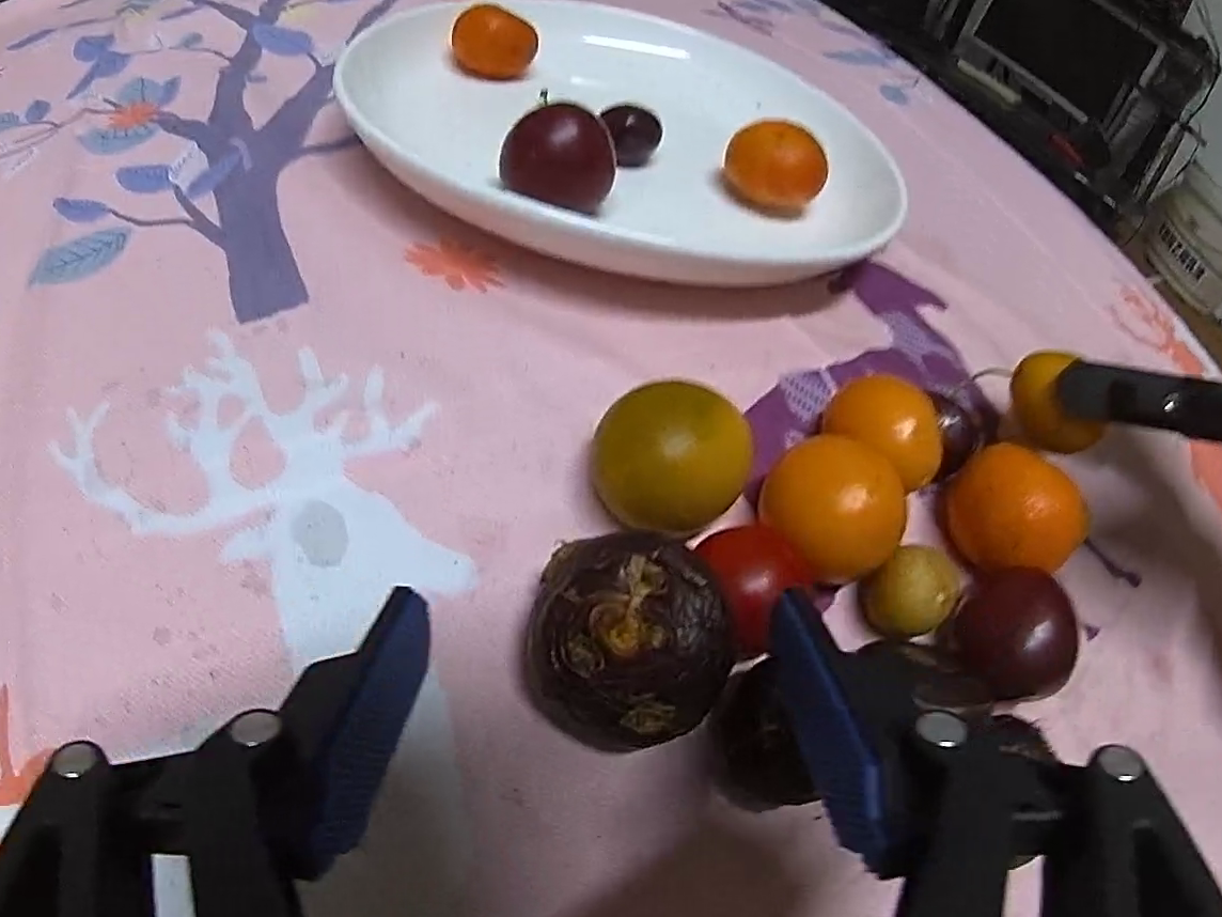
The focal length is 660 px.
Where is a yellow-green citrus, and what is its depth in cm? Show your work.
Location: (671, 454)
Edges: (592, 443), (750, 470)
Span in pixels = √((750 - 592)² + (470 - 443)²) = 160 px
Physical span ≈ 3.8 cm
Depth = focal length · physical span / span in pixels = 660 · 3.8 / 160 = 15.7 cm
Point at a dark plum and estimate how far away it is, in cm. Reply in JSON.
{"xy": [555, 154], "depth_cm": 20.1}
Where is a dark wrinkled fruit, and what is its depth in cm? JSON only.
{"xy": [627, 642], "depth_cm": 12.0}
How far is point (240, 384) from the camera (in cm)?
16.1
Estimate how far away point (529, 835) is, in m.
0.115
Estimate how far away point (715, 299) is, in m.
0.225
